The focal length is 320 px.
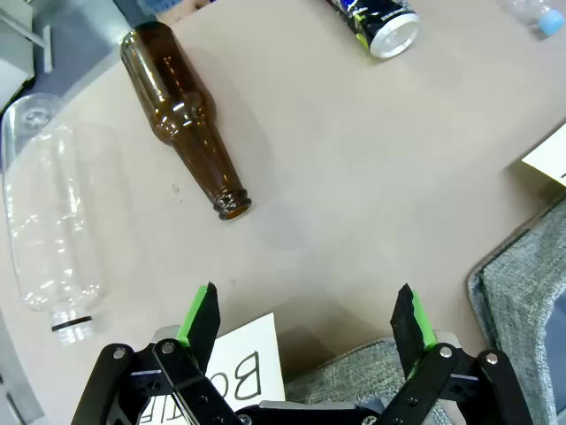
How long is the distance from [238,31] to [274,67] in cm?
5.9

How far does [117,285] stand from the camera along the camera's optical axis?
26.4 centimetres

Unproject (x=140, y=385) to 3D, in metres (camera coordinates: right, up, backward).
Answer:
(-0.049, -0.057, -0.092)

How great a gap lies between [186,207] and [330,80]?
0.527 feet

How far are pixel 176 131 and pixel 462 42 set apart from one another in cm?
26.6

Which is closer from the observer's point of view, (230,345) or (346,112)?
(230,345)

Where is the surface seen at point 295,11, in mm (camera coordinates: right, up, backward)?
(12, 194, -261)

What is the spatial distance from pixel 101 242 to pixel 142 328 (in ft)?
0.29

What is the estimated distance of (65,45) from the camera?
1.58 meters

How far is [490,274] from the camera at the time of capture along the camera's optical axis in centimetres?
19.1

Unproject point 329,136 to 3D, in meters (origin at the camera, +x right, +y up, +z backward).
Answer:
(0.037, 0.063, -0.245)

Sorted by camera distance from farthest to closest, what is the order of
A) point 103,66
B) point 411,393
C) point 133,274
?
point 103,66
point 133,274
point 411,393

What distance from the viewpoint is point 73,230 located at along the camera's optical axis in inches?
10.51

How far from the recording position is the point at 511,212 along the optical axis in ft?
0.71

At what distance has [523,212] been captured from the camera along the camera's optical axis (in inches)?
8.46

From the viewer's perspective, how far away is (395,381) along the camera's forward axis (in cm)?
15.2

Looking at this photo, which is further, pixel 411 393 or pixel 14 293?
pixel 14 293

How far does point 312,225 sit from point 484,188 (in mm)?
144

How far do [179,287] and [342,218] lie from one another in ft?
0.47

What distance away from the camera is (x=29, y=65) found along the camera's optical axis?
4.785 ft

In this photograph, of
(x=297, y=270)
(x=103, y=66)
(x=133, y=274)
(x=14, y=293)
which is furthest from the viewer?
(x=103, y=66)

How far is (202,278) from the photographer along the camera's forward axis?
25.1 centimetres

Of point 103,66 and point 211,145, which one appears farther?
point 103,66
